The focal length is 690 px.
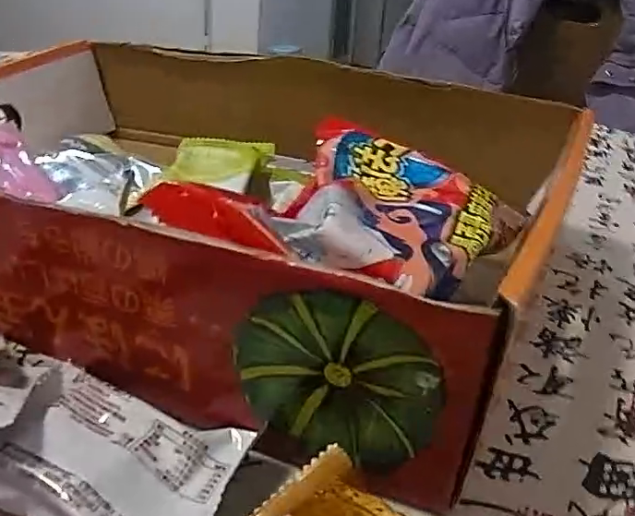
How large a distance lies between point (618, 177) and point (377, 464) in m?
0.365

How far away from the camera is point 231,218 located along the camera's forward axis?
0.633 ft

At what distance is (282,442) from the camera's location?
195 millimetres

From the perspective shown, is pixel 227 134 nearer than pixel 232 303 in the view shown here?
No

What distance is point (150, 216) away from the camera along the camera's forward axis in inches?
7.83

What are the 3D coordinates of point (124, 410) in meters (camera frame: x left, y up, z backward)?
(0.058, -0.044, -0.195)

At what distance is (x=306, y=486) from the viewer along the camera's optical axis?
15.1cm

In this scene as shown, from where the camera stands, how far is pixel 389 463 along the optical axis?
0.180 metres

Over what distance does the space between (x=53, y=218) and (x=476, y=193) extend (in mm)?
157

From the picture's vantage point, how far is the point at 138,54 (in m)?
0.434

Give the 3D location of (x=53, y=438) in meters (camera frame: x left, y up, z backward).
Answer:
(0.076, -0.049, -0.181)

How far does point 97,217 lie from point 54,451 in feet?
0.216

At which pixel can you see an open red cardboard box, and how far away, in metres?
(65, 287), 0.206 metres

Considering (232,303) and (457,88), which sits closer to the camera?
(232,303)

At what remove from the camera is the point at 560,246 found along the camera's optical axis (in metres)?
0.349

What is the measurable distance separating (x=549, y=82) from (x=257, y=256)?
3.482 feet

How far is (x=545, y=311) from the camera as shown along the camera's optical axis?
28.7cm

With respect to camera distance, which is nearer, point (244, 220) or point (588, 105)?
point (244, 220)
